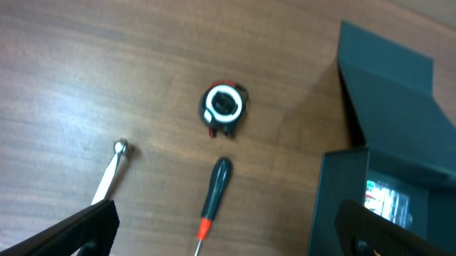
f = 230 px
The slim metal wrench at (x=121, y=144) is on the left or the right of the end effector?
Left, I think.
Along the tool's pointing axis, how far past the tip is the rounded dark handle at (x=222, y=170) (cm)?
It's 15.9 cm.
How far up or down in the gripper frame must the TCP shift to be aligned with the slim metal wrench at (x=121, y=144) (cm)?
Move the gripper 5.2 cm down.
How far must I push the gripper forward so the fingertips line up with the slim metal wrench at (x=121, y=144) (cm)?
I'd say 14.3 cm.
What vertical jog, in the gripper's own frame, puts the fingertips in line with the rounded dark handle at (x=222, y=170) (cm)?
The gripper should go 9.6 cm down.
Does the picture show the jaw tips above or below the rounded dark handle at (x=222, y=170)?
In the picture, the jaw tips are below the rounded dark handle at (x=222, y=170).
